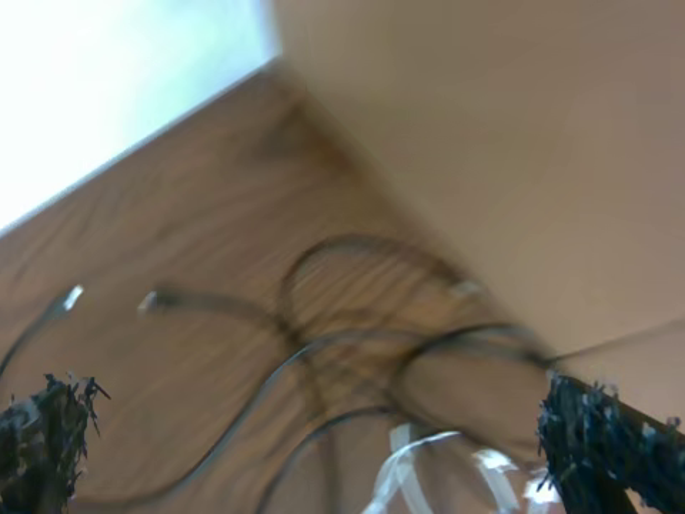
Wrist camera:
Estimate how far the surface at <495, 324> lies from the surface at <66, 107> in the physical scene.
A) 80 cm B) 42 cm
B
What's the range from the camera to the surface at <66, 107>?
A) 39 cm B) 26 cm C) 18 cm D) 12 cm
A
Let me know how far beyond the surface at <578, 360> the surface at <156, 253> sits along the viewing direction.
A) 12 cm B) 6 cm
B
Depth to the surface at <52, 271>, please.
A) 26 cm B) 43 cm
B
What distance separates the surface at <495, 324> from the camera?
A) 41 cm B) 19 cm
A
Could you estimate how far the surface at <465, 277> is from the camera?
A) 7 cm B) 23 cm C) 42 cm D) 13 cm
C
If I'm looking through this camera, how far away is the surface at <14, 266>?
A) 43 cm B) 89 cm
A
